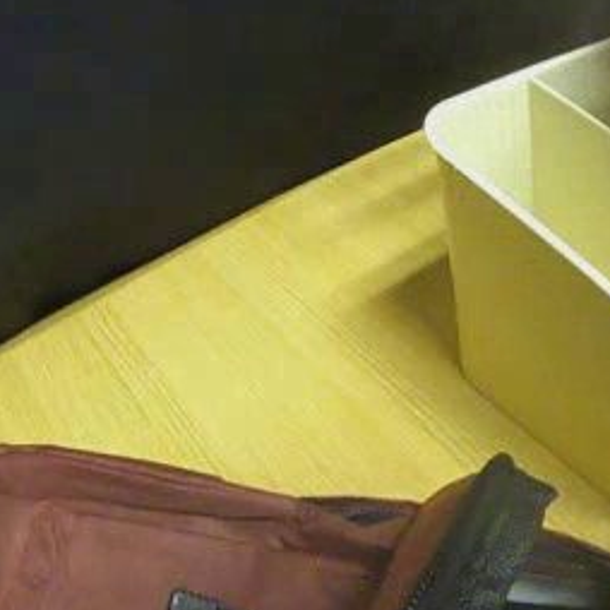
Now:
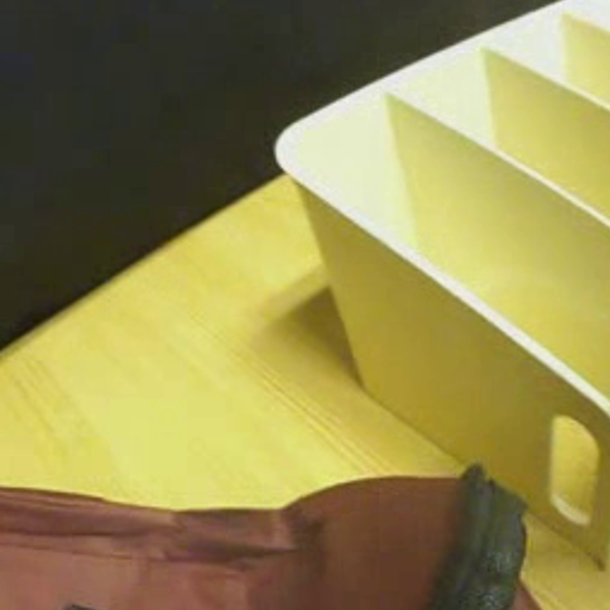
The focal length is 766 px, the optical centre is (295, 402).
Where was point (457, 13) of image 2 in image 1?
[571, 7]
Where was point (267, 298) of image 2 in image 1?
[363, 273]
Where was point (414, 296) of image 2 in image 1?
[550, 287]
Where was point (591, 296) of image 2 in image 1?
out of view
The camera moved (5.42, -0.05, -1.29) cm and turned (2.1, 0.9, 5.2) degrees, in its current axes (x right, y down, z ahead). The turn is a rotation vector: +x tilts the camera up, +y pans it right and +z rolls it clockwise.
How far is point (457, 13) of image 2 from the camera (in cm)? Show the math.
Same point in image 1: (571, 7)
Lens distortion: too large to triangulate
Depth ≈ 63.4 cm
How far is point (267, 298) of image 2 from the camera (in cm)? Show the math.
Same point in image 1: (363, 273)
Lens distortion: too large to triangulate
Depth ≈ 57.7 cm
